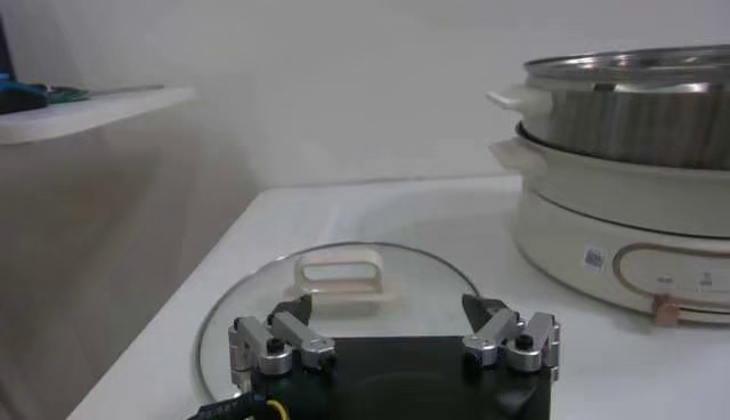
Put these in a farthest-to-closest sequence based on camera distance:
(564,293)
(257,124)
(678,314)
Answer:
(257,124), (564,293), (678,314)

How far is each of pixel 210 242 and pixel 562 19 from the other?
2.624ft

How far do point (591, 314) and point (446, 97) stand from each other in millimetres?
452

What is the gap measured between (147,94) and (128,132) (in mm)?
244

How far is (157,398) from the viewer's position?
31.0 centimetres

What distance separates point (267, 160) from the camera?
73.8 centimetres

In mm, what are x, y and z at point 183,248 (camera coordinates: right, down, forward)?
(-410, 76, 823)

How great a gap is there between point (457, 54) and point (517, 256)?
1.250ft

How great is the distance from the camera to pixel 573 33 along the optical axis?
634 mm

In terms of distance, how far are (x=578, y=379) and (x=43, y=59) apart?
937 millimetres

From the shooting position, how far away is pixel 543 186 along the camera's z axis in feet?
1.25

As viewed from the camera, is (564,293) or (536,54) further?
(536,54)

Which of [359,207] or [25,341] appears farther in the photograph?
[25,341]

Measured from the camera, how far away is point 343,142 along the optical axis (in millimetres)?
720

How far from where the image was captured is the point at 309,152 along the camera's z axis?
730mm

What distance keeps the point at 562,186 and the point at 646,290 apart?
4.49 inches

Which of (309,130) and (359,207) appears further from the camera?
(309,130)

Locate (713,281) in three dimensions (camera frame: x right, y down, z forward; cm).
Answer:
(27.9, 5.5, 30.0)

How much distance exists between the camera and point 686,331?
32.6 centimetres

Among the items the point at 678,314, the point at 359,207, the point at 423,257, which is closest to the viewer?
the point at 678,314

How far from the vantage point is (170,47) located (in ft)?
2.16

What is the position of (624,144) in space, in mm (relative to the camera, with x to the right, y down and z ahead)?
(207, -56, 300)

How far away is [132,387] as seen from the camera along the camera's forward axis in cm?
32.1
